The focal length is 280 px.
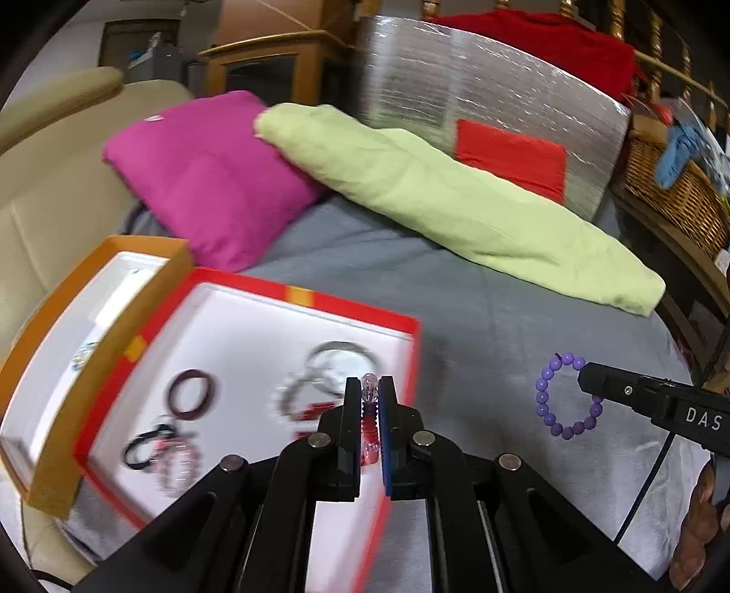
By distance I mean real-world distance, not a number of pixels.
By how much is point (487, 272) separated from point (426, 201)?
0.482 ft

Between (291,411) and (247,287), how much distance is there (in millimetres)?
149

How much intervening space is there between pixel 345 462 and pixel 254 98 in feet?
2.220

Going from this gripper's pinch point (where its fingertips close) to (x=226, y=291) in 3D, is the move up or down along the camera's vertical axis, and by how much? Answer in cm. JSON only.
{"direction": "up", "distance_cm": 6.0}

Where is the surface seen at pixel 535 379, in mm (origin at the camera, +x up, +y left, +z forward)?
(-74, -192, 267)

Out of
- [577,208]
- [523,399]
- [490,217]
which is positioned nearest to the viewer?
[523,399]

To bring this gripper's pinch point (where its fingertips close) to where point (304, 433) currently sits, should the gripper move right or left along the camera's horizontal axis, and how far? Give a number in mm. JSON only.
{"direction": "left", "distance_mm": 46}

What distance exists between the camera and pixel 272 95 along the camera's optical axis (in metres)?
0.629

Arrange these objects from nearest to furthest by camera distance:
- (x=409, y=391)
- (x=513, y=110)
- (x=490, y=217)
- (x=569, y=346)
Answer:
1. (x=409, y=391)
2. (x=569, y=346)
3. (x=490, y=217)
4. (x=513, y=110)

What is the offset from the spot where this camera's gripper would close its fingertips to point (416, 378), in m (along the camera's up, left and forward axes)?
(-0.027, -0.049, 0.124)

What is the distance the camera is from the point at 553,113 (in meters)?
0.602

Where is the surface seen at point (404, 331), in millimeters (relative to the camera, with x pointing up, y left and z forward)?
(-18, -39, 272)

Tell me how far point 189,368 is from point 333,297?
0.521 feet

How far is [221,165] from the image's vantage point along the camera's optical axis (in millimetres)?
324

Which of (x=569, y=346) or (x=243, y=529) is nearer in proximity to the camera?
(x=243, y=529)

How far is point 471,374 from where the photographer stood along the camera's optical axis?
0.267 m

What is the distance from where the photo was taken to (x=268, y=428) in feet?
0.653

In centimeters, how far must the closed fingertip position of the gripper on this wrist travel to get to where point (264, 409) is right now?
12.2

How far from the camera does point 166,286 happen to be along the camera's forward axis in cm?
25.9

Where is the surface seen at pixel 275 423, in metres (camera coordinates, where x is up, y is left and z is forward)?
(-0.088, 0.071, 0.203)

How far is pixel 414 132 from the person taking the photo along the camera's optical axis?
0.817m

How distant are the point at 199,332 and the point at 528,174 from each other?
0.959 metres

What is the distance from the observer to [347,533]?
0.149 metres

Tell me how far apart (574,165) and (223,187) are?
42.01 inches

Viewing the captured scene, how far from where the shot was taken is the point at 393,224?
45.6 centimetres

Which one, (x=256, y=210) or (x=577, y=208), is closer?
(x=256, y=210)

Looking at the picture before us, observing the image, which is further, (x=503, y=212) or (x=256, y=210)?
(x=503, y=212)
